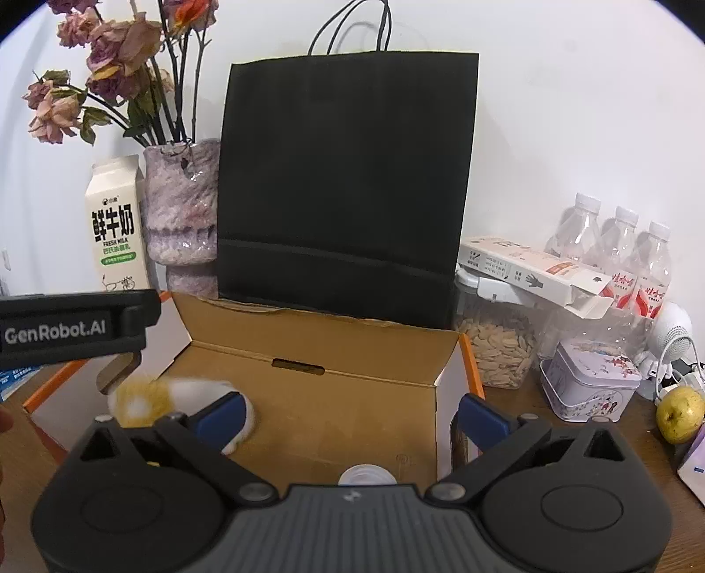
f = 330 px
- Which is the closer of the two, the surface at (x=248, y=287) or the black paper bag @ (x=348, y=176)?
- The black paper bag @ (x=348, y=176)
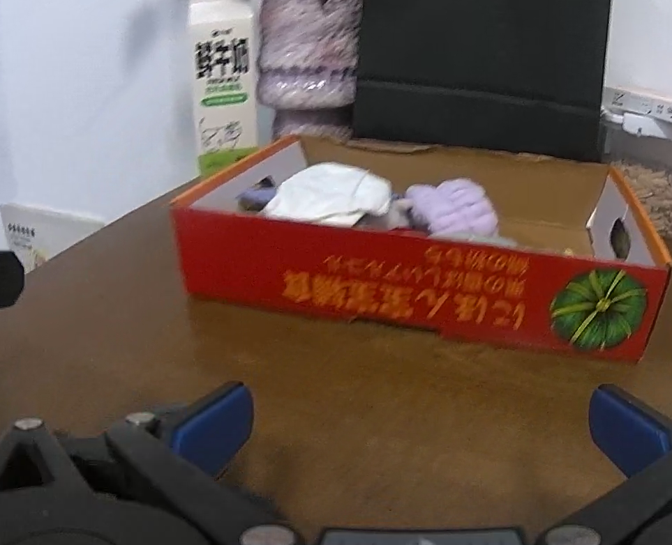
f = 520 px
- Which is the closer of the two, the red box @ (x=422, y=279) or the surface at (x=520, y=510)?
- The surface at (x=520, y=510)
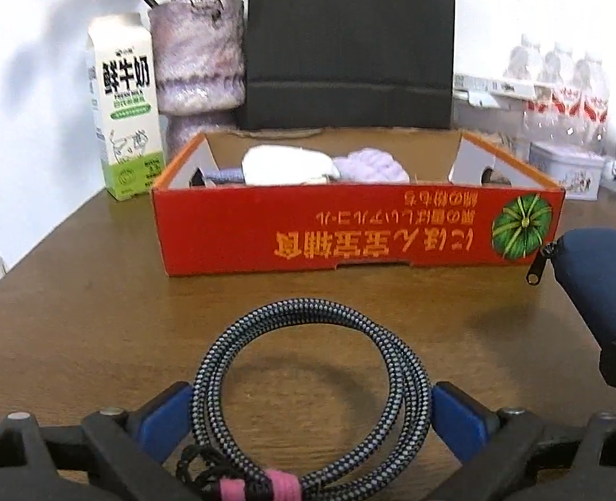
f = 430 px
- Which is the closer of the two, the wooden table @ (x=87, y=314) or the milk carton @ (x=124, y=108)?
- The wooden table
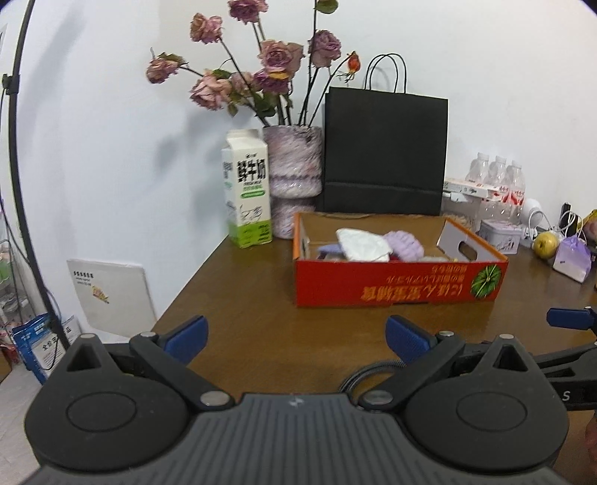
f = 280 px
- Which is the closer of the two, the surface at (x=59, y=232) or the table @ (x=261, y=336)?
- The table @ (x=261, y=336)
